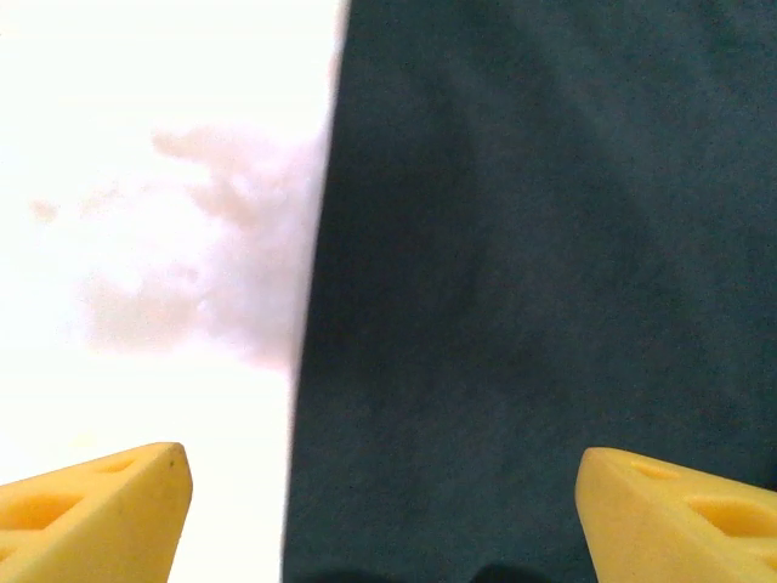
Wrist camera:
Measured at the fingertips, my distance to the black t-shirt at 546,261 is 14.0 cm.
